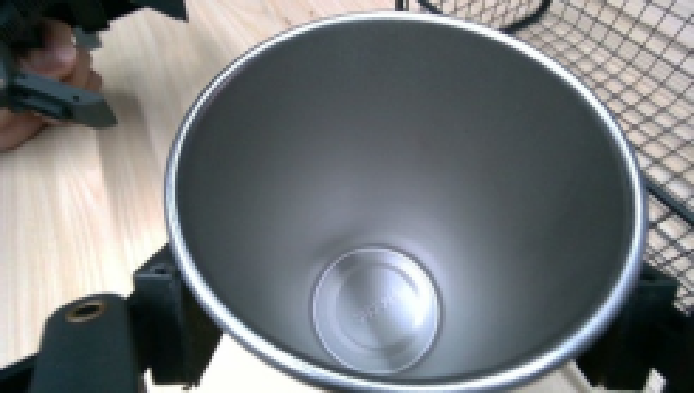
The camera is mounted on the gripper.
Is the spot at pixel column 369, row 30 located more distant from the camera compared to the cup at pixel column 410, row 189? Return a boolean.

False

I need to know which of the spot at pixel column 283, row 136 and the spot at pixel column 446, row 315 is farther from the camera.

The spot at pixel column 446, row 315.

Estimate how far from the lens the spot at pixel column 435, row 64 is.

7.8 cm.

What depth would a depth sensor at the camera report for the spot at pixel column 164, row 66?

32.0 cm.

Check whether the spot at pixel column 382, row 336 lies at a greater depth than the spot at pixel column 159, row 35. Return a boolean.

False

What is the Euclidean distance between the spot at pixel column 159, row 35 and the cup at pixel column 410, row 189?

34.5 cm.

